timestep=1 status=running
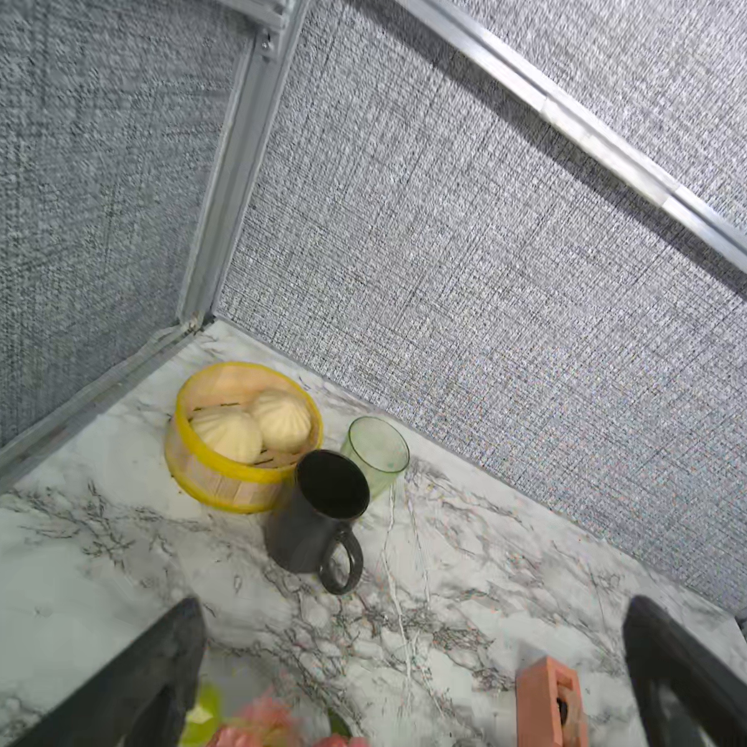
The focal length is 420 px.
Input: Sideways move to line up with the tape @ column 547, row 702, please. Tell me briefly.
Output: That's 0.143 m right.
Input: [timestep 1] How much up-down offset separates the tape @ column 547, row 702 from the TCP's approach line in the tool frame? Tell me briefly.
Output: Jog 0.373 m down.
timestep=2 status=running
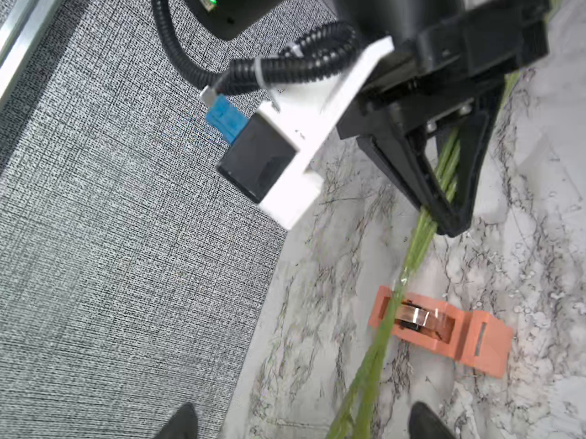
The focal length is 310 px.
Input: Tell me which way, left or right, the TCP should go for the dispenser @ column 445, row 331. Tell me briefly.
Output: My answer: right.
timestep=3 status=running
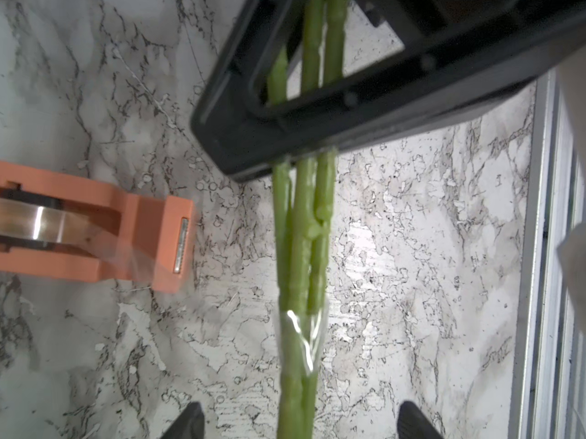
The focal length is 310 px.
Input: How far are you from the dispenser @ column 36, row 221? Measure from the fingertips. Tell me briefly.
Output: 0.124 m away.
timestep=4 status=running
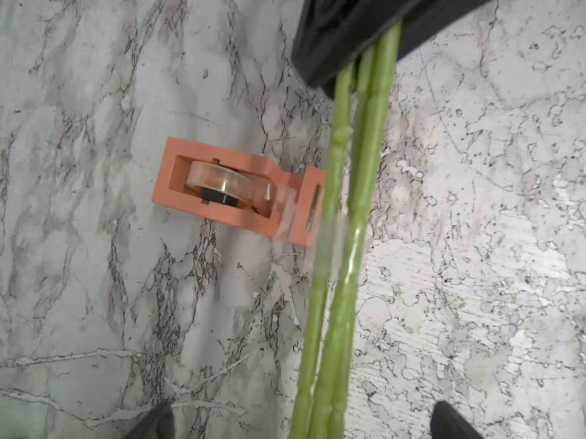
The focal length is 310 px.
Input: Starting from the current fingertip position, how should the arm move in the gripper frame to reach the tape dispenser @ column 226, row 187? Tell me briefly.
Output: 0.041 m left, 0.034 m up and 0.116 m forward.
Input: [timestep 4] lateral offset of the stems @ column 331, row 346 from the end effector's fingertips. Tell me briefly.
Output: It comes to 0.009 m right.
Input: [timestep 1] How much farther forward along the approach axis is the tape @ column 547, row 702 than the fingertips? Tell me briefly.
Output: It's 0.177 m.
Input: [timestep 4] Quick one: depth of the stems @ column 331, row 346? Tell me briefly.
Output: It's roughly 0.077 m from the lens.
